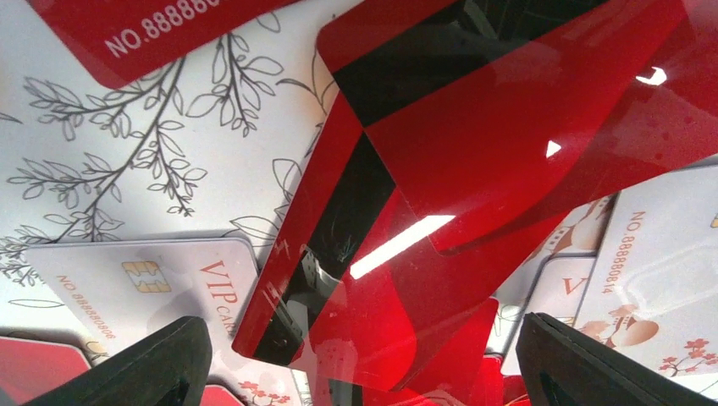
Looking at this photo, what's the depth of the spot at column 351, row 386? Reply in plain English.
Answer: The camera is 11.8 cm from the spot at column 351, row 386.
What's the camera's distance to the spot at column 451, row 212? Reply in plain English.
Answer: It's roughly 7.7 cm from the lens.
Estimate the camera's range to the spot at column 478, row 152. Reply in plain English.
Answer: Close to 6.9 cm.
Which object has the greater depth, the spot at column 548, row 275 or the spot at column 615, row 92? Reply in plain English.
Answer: Farther: the spot at column 548, row 275
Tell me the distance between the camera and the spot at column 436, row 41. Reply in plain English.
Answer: Depth: 5.8 cm.
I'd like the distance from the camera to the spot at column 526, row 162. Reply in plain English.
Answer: Estimated at 7.0 cm.
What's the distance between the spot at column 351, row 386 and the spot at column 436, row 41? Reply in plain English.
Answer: I get 10.5 cm.
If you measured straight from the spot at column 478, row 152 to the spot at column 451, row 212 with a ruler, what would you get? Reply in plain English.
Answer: Approximately 1.5 cm.
